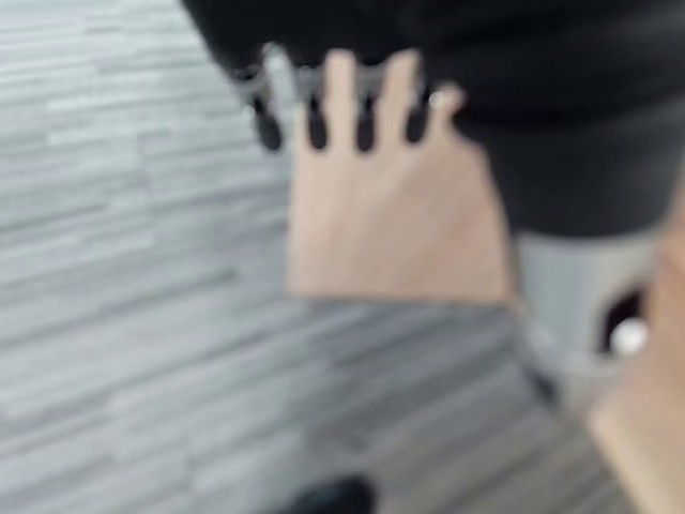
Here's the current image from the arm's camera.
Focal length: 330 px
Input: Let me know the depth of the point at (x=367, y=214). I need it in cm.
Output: 29.7 cm
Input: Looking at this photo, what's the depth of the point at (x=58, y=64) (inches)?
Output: 25.8 in
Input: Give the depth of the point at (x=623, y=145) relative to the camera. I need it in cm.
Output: 9.5 cm
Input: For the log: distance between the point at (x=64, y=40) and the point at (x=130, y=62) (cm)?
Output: 16.7 cm
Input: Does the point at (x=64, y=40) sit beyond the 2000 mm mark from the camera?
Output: nope
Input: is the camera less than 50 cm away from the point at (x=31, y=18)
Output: nope
